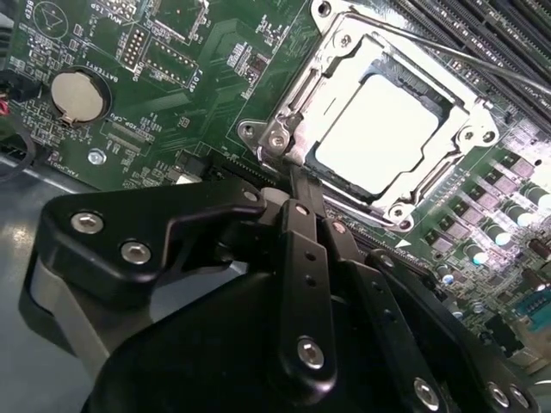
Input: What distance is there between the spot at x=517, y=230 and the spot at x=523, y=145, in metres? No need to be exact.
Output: 0.05 m
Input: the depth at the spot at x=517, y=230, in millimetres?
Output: Around 184 mm.
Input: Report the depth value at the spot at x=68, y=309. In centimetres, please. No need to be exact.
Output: 7 cm or so.
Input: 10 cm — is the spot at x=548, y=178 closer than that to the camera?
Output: No
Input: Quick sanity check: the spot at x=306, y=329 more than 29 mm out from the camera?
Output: Yes
